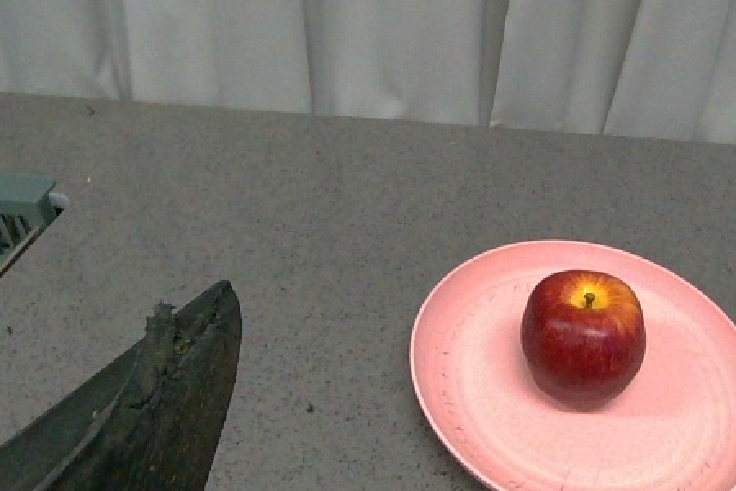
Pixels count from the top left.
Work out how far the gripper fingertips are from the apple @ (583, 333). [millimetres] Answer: Looks like 296 mm.
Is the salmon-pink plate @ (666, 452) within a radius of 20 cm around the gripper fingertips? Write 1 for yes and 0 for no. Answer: 0
